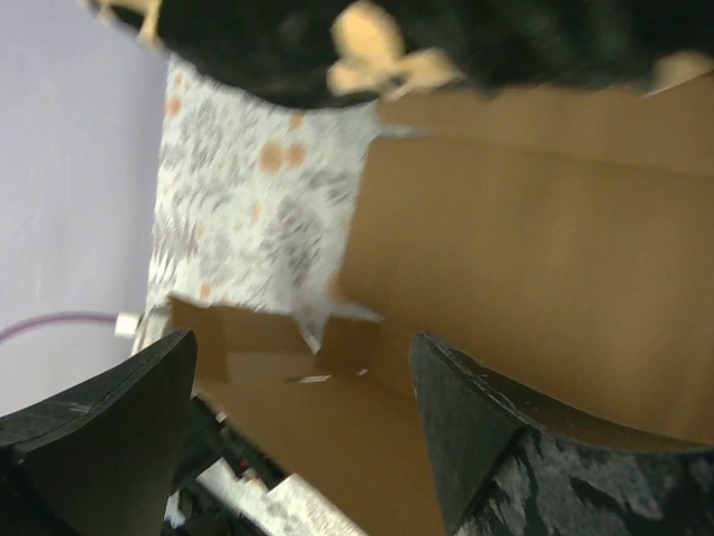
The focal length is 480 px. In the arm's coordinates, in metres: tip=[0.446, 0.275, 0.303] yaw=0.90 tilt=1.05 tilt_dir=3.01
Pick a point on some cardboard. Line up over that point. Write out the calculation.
Cardboard: at (561, 235)
Going straight down, the gripper lands at: (562, 285)
Offset right in the picture ≈ -0.001 m
Offset up in the picture ≈ 0.039 m
Picture right, in the arm's axes = (cos(yaw), sin(yaw)) = (cos(0.90), sin(0.90)) = (0.622, 0.783)
Picture up, in the arm's axes = (-sin(yaw), cos(yaw)) = (-0.783, 0.622)
Move = offset right × picture right + offset up × picture up = -0.001 × (0.622, 0.783) + 0.039 × (-0.783, 0.622) = (-0.031, 0.023) m
Goal = tip + move = (0.446, 0.275) + (-0.031, 0.023) = (0.415, 0.298) m
Distance to move = √((-0.031)² + 0.023²) = 0.039 m
Already lined up (within 0.02 m)? 0.039 ≥ 0.02, so no
